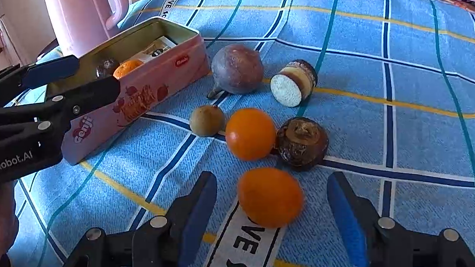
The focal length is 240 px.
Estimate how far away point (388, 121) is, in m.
0.180
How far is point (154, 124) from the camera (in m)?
0.199
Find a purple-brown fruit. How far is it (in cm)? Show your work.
Pixel: (236, 66)
Edges: (212, 73), (262, 65)
Apparent size = √((262 - 212)² + (73 - 65)²) = 51 px
Physical size ≈ 4.5 cm
Distance = focal length × physical size / apparent size = 240 × 4.5 / 51 = 21.2 cm
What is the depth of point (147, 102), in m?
0.211
